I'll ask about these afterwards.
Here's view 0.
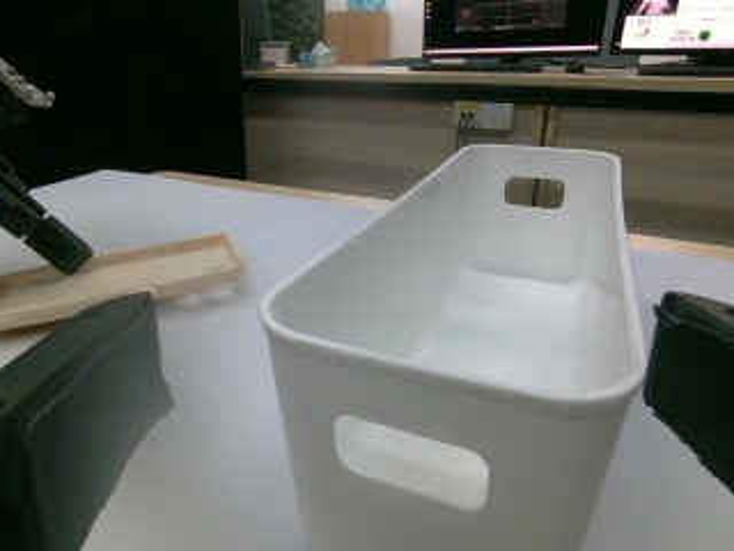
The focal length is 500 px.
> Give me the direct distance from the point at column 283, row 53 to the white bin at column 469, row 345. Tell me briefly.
Straight line: 202.6 centimeters.
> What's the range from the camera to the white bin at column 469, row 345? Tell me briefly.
29.1 centimeters or so.
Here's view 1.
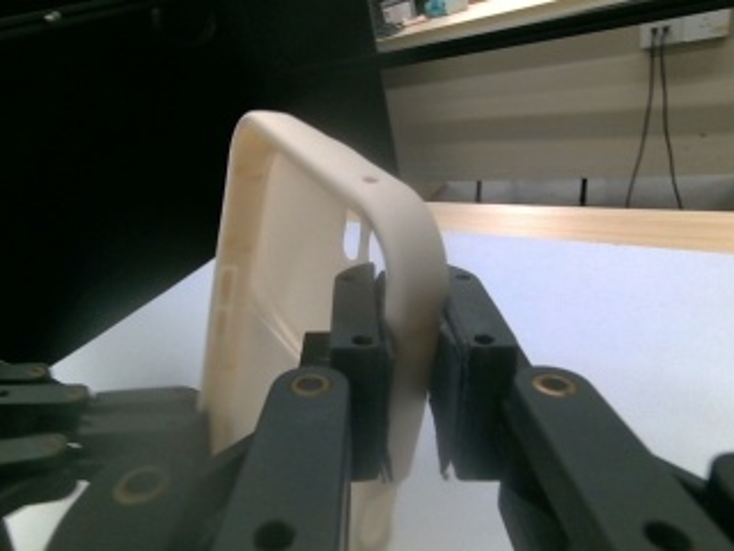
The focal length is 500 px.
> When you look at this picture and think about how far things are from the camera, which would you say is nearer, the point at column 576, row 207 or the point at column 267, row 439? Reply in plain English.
The point at column 267, row 439, by the look of it.
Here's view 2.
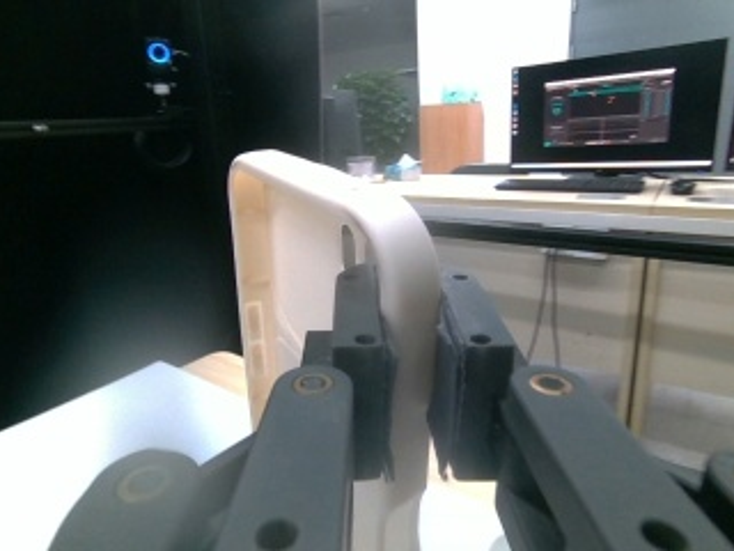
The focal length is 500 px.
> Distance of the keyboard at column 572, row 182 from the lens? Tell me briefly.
Around 157.1 centimeters.
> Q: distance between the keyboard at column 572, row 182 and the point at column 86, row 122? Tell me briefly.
About 143.3 centimeters, straight-line.
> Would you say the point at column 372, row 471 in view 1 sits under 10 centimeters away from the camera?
Yes
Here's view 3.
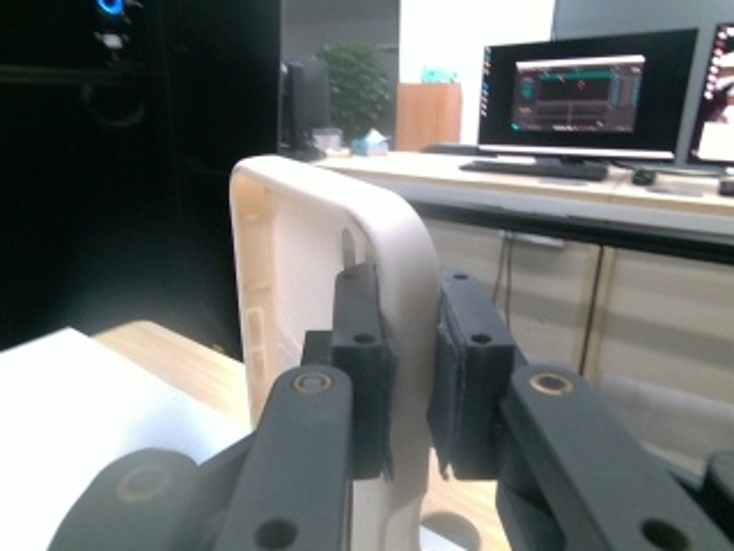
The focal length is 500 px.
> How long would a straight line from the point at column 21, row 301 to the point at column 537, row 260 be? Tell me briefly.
Approximately 142.9 centimeters.
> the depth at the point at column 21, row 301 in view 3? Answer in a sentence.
I'd estimate 134.9 centimeters.
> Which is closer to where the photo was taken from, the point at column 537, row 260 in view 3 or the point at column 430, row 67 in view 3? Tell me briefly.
Looks like the point at column 537, row 260 in view 3.
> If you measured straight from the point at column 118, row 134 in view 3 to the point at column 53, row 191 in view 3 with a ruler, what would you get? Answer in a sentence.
I get 25.5 centimeters.
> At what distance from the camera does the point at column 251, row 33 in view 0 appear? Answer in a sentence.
It's about 209.4 centimeters away.
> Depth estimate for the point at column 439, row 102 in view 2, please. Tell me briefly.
449.8 centimeters.
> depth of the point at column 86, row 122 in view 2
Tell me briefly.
Somewhere near 132.9 centimeters.
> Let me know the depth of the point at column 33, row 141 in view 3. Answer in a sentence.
That's 129.9 centimeters.
